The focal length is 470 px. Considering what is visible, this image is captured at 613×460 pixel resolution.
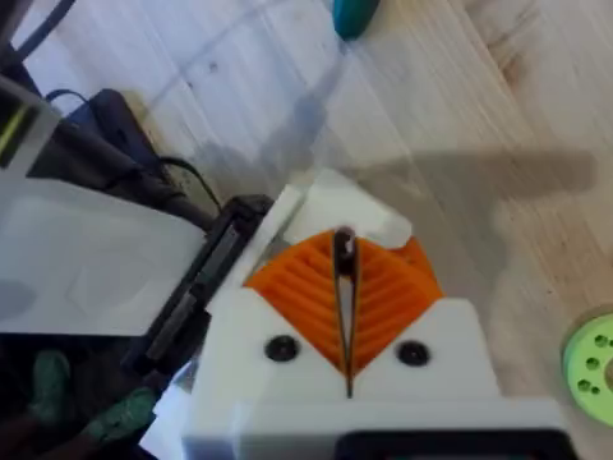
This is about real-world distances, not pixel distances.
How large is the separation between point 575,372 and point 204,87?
0.386 meters

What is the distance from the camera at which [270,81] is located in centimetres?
39.9

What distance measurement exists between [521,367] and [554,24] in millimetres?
274

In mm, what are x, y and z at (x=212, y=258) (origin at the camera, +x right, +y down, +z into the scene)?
(-43, 13, 219)

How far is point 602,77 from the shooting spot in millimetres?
336

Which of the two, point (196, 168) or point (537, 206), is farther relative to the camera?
point (196, 168)

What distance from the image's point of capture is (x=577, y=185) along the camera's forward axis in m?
0.351

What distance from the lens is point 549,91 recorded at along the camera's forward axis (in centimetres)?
34.7

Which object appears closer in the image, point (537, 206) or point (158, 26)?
point (537, 206)

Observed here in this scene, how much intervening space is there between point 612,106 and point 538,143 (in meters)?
0.059

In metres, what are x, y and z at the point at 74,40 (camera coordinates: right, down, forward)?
(-0.210, -0.173, 0.439)

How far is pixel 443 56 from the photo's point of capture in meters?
0.362

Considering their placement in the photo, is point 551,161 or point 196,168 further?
point 196,168

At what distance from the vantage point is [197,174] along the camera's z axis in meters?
0.427

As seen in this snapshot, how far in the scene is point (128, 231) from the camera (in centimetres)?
19.7

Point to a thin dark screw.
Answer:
(344, 251)

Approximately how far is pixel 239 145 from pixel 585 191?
287mm

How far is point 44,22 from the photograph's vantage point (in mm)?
433
